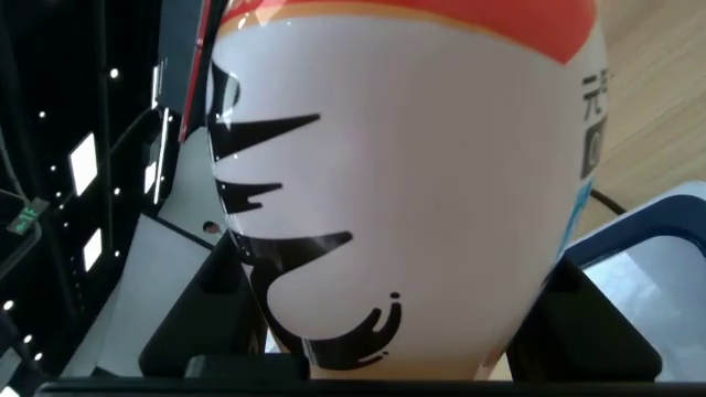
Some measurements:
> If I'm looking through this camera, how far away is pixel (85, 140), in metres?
3.400 metres
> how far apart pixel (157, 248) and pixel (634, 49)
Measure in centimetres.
69.9 centimetres
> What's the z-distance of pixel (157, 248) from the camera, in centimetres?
64.5 centimetres
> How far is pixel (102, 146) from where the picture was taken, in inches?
143.3 inches
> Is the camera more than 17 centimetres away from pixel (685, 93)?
yes
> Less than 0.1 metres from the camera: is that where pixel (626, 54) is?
no
